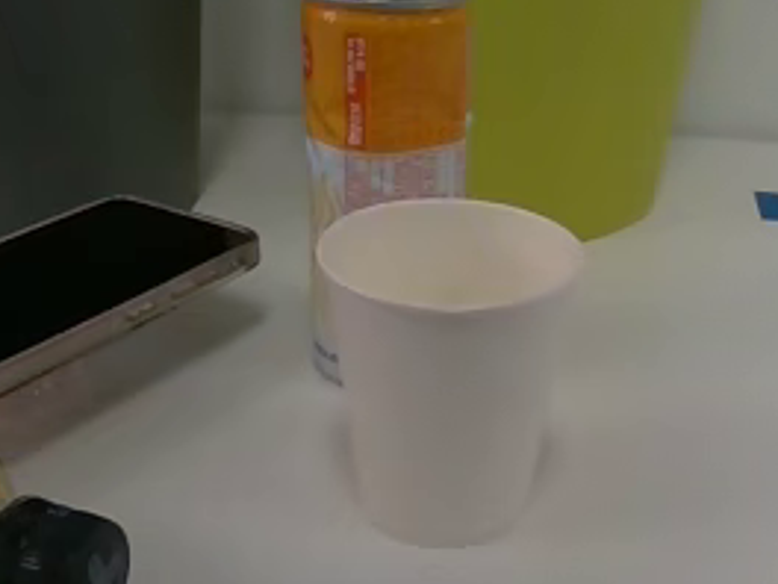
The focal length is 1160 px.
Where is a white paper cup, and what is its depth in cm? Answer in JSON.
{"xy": [443, 343], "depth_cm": 29.0}
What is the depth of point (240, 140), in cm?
62.9
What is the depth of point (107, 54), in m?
0.457
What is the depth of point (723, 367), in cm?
43.5
